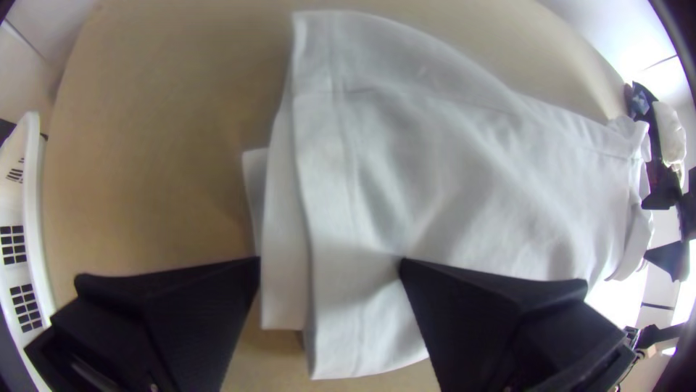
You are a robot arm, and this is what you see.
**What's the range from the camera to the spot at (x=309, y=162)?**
Approx. 114 mm.

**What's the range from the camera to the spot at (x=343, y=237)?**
Approx. 110 mm.

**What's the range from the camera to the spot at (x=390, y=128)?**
Approx. 122 mm.

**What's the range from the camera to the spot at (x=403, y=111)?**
Approx. 124 mm.

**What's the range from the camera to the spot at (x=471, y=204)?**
Approx. 121 mm.

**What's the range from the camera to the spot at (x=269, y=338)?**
Approx. 128 mm.

